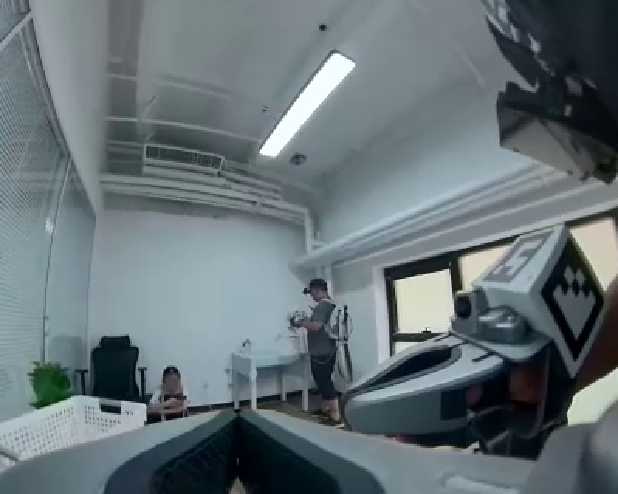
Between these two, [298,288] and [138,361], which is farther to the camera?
[298,288]

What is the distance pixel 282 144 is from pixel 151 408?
2.894 metres

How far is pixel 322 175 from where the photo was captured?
12.200 feet

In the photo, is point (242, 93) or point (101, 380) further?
point (242, 93)

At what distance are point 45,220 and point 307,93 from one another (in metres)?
2.059

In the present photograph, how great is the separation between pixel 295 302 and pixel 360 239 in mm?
1474

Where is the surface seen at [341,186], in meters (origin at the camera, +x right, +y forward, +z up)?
(0.488, 3.599, 0.888)

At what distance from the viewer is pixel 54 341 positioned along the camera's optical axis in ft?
2.921

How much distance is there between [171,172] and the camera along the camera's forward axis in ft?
7.827

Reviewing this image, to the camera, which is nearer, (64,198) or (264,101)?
(64,198)

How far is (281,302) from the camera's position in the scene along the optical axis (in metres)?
3.429

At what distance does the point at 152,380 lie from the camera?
2000 millimetres

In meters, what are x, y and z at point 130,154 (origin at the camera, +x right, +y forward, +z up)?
(-2.060, 2.320, 1.266)

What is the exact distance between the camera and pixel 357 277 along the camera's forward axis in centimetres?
339.5

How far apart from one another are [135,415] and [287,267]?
331.5 cm

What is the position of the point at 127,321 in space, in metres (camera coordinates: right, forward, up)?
(-2.023, 2.026, -0.787)

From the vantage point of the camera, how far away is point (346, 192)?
351.2 centimetres

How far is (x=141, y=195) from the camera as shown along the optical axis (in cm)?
260.8

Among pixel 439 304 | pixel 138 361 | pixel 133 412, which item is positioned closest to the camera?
pixel 133 412

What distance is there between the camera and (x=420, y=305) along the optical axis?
289.9 centimetres

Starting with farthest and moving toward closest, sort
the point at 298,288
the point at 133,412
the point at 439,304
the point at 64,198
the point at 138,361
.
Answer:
the point at 298,288
the point at 439,304
the point at 138,361
the point at 64,198
the point at 133,412

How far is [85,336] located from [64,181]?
1608 mm

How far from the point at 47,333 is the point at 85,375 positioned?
3.452ft
